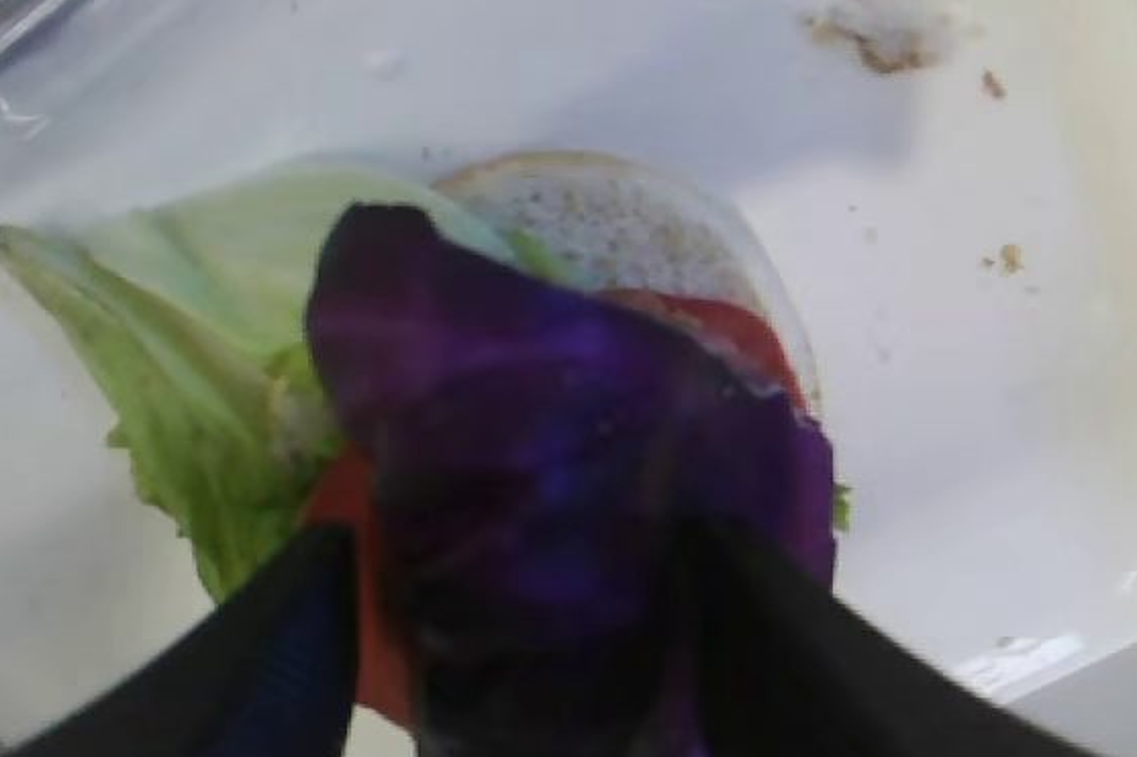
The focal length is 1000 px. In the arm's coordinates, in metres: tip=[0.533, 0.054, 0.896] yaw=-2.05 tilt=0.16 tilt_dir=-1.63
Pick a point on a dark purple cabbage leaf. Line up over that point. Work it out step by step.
Dark purple cabbage leaf: at (544, 429)
Spot straight below the gripper: (529, 592)
Gap right in the picture ≈ 0.000 m
Gap up in the picture ≈ 0.026 m
Picture right, in the arm's axes = (cos(yaw), sin(yaw)) = (cos(-2.05), sin(-2.05)) = (-0.461, -0.887)
Picture up, in the arm's axes = (-sin(yaw), cos(yaw)) = (0.887, -0.461)
Move = gap right · picture right + gap up · picture up = 0.000 · (-0.461, -0.887) + 0.026 · (0.887, -0.461) = (0.023, -0.012) m
Goal = tip + move = (0.533, 0.054) + (0.023, -0.012) = (0.556, 0.042) m
Length of the move = √(0.023² + (-0.012)²) = 0.026 m
Lined up already (within 0.02 m)? 0.026 ≥ 0.02, so no
